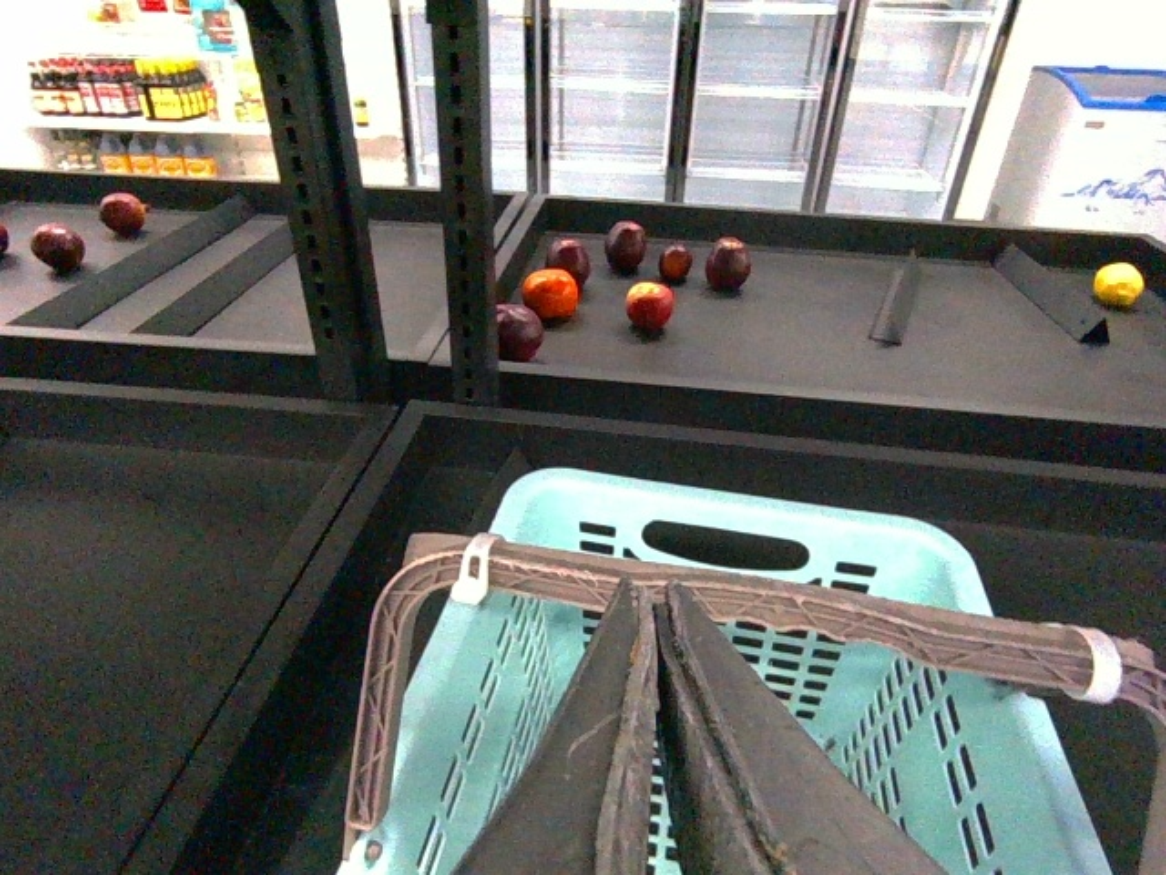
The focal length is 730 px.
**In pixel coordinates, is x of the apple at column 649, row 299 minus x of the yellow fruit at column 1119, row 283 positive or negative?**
Negative

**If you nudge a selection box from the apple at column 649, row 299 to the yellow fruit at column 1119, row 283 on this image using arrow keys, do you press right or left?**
Right

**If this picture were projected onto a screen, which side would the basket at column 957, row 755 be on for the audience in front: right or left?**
Right

